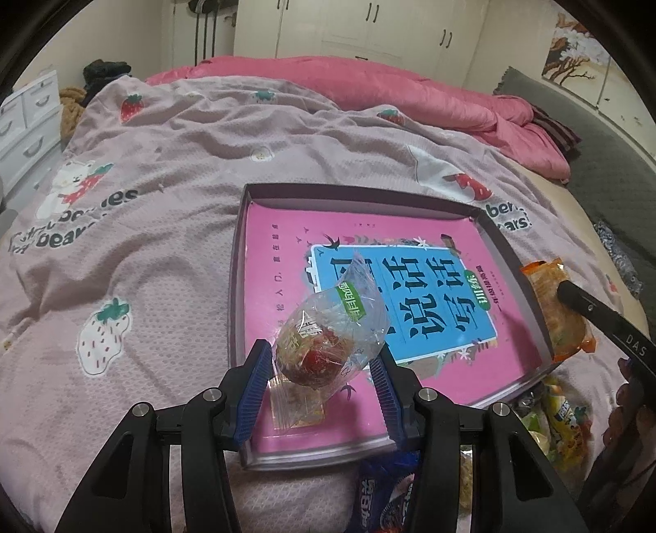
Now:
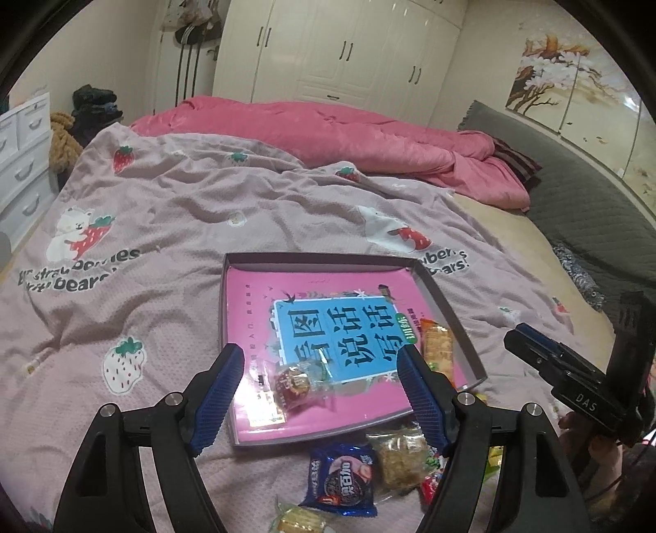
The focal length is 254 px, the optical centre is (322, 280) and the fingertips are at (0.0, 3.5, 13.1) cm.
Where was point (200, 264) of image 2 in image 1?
[212, 202]
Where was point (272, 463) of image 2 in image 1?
[304, 487]
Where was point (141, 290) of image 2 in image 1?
[131, 235]
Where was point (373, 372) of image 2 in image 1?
[445, 346]
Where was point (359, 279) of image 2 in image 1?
[417, 226]
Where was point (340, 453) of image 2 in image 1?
[406, 470]
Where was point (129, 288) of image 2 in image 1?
[117, 234]
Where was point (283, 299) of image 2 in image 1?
[324, 244]
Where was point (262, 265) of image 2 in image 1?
[294, 200]
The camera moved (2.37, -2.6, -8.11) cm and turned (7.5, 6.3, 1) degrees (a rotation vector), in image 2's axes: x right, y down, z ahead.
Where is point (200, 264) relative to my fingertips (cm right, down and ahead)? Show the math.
Same point in image 1: (212, 202)
Lens distortion: too large to triangulate
Depth ≈ 30.5 cm
Right of the camera ≈ -16.1 cm
Down from the camera ≈ -2.1 cm
From the fingertips = (right, down, depth) - fingertips = (-16.1, -2.1, 30.5) - (0.0, 3.5, 13.1) = (-16.1, -5.6, 17.4) cm
Would the fingertips close on that exact spot? no
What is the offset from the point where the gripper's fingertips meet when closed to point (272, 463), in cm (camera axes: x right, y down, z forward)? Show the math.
Same point in image 1: (304, 487)
Lens distortion: large, but it has little effect on this depth
With the camera's turn undone = (304, 487) rotated by (-7.5, -6.3, -1) degrees = (276, 554)
Parallax in y = 554 - 463 = 91 px
Pixels from centre = 554 - 280 = 274 px
Depth = (focal length · move down - pixels from centre · move ahead) / parallax = (254 · (-2.6) - 274 · (-8.11)) / 91 = (-660.4 - (-2222.14)) / 91 = 1561.74 / 91 = 17.2 cm
Right of the camera ≈ -4.3 cm
Down from the camera ≈ 15.6 cm
From the fingertips = (right, down, depth) - fingertips = (-4.3, 15.6, 17.2) - (0.0, 3.5, 13.1) = (-4.3, 12.1, 4.1) cm
Would the fingertips close on that exact spot? no
